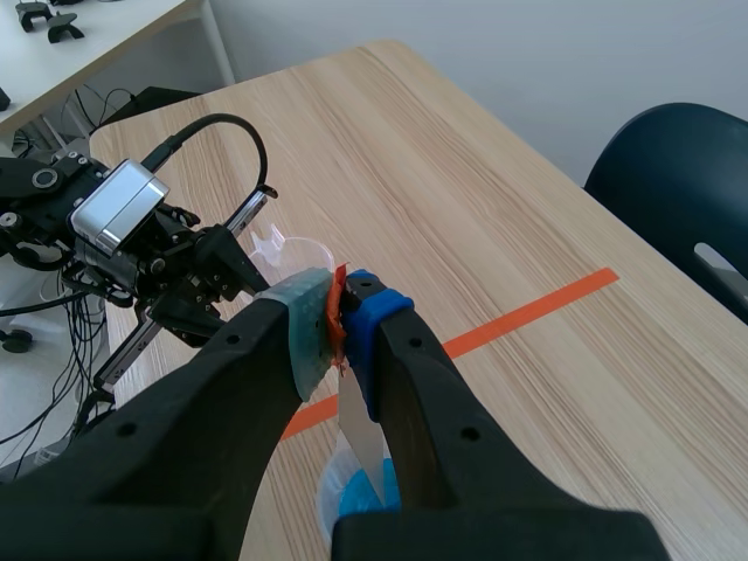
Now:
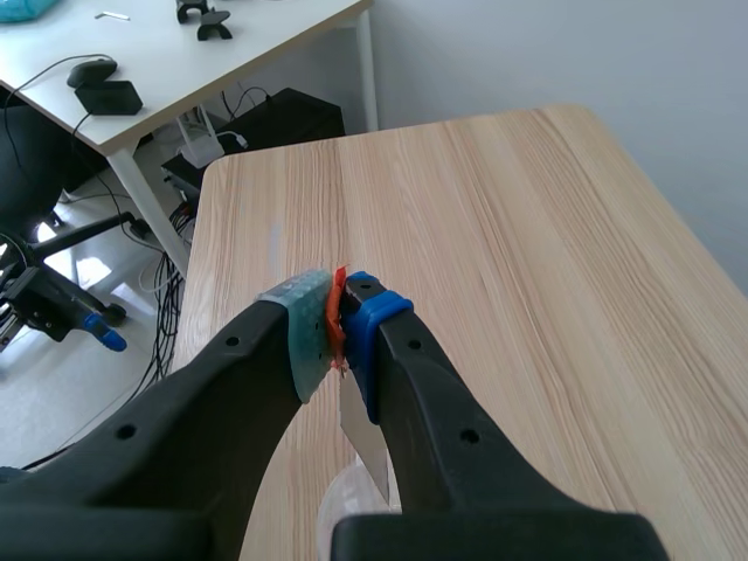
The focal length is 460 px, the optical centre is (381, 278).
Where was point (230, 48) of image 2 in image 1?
[84, 45]
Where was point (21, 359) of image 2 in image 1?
out of view
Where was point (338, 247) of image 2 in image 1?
[222, 167]
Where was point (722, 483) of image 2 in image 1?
[509, 235]
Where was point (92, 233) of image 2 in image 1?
out of view
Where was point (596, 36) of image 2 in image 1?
out of view
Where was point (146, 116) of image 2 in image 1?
[16, 110]
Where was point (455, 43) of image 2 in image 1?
[291, 17]
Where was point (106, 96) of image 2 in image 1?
out of view
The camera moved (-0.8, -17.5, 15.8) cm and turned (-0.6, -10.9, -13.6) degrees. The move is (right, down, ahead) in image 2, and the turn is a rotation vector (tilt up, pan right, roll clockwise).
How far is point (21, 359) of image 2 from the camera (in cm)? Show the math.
In image 1: out of view, so can't triangulate
Depth: about 138.3 cm
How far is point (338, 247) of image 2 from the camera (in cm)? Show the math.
In image 1: (222, 167)
Lens distortion: small
Without the rotation = (222, 167) rotated by (0.6, 10.9, 13.6) degrees = (343, 144)
Parallax in y = 144 - 247 = -103 px
Pixels from centre = 144 - 278 = -134 px
Depth = (focal length * move down - pixels from centre * move ahead) / parallax = (460 * (-17.5) - (-134) * 15.8) / (-103) = (-8050 - (-2117.2)) / (-103) = -5932.8 / (-103) = 57.6 cm
